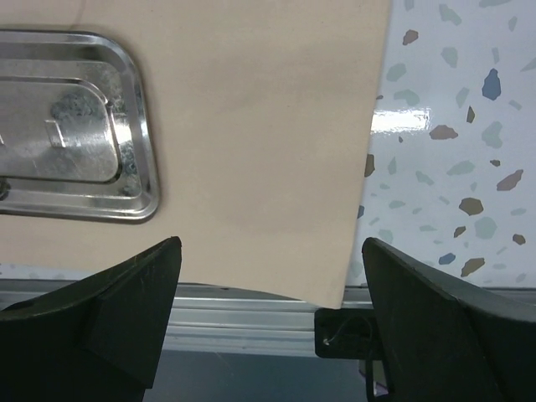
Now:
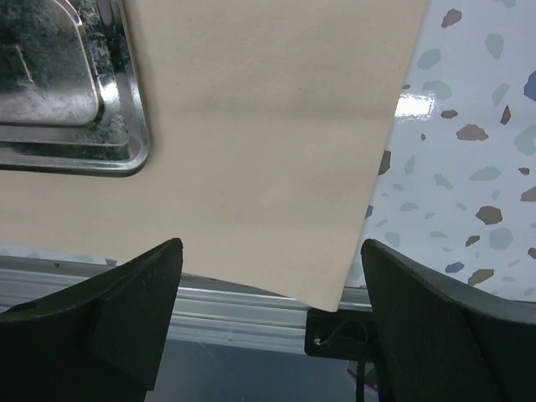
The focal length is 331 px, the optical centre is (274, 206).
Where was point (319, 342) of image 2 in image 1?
[327, 342]
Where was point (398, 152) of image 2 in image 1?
[380, 155]
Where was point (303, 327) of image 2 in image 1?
[312, 329]
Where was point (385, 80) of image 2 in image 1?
[361, 93]
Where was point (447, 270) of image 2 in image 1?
[441, 262]
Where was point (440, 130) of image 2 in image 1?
[415, 132]
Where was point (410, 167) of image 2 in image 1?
[393, 167]
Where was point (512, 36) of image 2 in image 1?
[463, 48]
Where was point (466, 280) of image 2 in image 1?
[460, 272]
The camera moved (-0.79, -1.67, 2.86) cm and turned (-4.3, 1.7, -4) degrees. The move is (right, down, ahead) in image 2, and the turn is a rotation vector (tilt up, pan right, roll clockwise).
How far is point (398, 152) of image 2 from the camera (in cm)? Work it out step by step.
Match in image 1: (380, 155)
Lens distortion: small
Corrected for the turn = (380, 155) rotated by (4.3, -1.7, 4) degrees = (375, 137)
Parallax in x = 375 - 398 = -23 px
Pixels from centre = 375 - 274 = 101 px
Depth = (focal length * move right - pixels from centre * move ahead) / parallax = (331 * (-0.79) - 101 * 2.86) / (-23) = (-261.49 - 288.86) / (-23) = -550.35 / (-23) = 23.9 cm
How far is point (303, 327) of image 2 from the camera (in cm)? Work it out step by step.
Match in image 1: (312, 329)
Lens distortion: small
Corrected for the turn = (312, 329) rotated by (4.3, -1.7, 4) degrees = (294, 303)
Parallax in y = 303 - 327 = -24 px
Pixels from centre = 303 - 206 = 97 px
Depth = (focal length * move down - pixels from centre * move ahead) / parallax = (331 * (-1.67) - 97 * 2.86) / (-24) = (-552.77 - 277.42) / (-24) = -830.19 / (-24) = 34.6 cm
